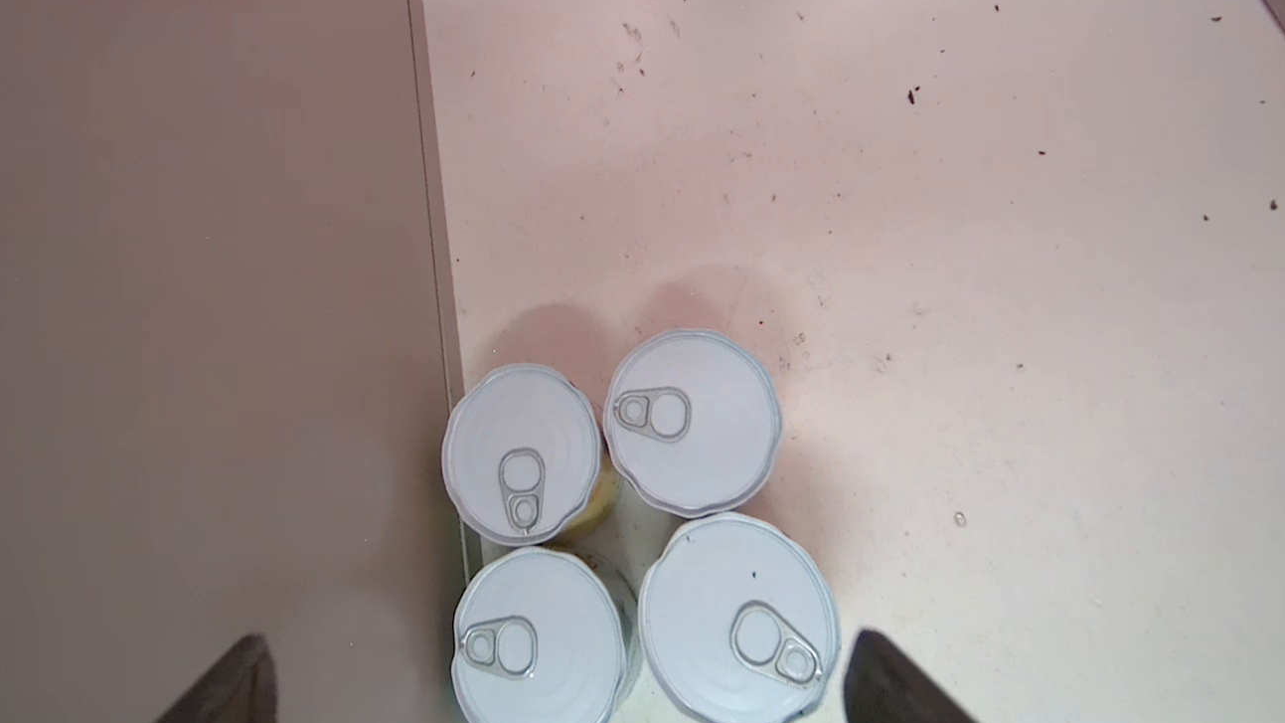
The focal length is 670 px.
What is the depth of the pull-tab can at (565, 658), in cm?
27.9
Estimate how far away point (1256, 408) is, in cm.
28.3
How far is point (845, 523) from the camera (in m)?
0.312
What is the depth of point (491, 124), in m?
0.436
